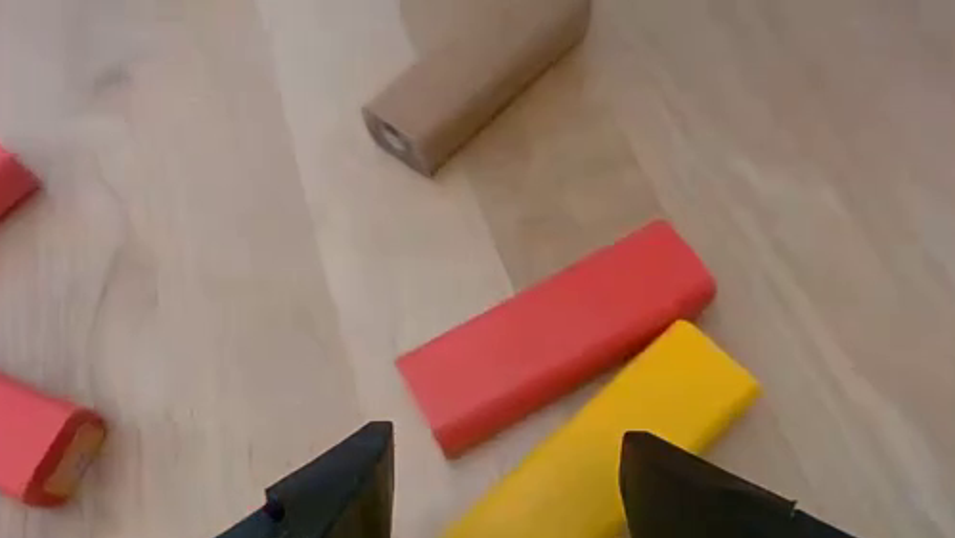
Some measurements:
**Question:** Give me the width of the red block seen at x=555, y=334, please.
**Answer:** 25 mm

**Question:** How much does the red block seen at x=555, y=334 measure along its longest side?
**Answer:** 75 mm

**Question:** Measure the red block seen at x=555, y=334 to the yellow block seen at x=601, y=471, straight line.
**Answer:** 33 mm

